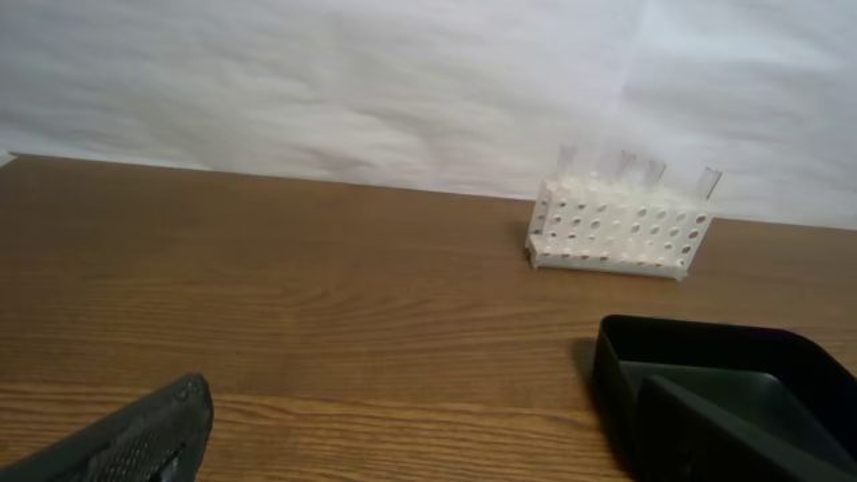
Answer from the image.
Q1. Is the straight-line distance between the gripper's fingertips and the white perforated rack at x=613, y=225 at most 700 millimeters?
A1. yes

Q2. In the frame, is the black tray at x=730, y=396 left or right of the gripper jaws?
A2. right

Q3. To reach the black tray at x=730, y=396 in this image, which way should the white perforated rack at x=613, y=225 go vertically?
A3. down

